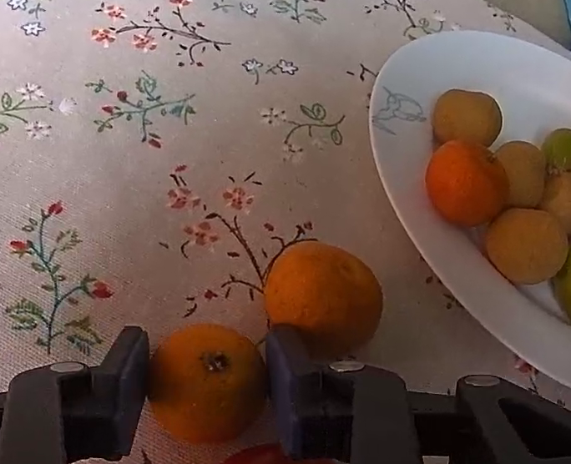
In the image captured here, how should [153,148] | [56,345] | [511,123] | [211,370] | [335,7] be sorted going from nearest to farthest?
1. [211,370]
2. [56,345]
3. [153,148]
4. [511,123]
5. [335,7]

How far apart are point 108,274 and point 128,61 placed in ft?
0.341

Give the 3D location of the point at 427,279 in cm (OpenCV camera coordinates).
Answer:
(5.0, 1.7, 21.4)

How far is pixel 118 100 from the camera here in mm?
229

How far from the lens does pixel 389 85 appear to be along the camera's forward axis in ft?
0.831

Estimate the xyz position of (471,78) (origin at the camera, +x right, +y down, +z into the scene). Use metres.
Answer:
(0.091, -0.072, 0.287)

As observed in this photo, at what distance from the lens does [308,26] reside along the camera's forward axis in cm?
29.3

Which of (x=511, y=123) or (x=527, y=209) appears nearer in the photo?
(x=527, y=209)

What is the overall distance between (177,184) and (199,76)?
0.061 metres

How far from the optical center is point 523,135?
0.279 meters

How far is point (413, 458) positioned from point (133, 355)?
0.222 feet

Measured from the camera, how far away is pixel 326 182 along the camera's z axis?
0.231 m

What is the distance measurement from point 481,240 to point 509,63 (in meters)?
0.128

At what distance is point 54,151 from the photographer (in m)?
0.206

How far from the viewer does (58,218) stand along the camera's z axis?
189 millimetres

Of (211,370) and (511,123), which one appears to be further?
(511,123)

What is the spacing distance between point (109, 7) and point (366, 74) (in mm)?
121

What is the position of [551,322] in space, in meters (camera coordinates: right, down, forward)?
(0.094, 0.033, 0.205)

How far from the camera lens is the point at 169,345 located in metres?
0.147

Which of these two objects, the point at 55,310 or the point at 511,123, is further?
the point at 511,123

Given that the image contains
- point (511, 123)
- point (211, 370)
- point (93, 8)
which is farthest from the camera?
point (511, 123)

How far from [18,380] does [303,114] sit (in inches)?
7.01

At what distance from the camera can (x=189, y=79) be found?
248mm
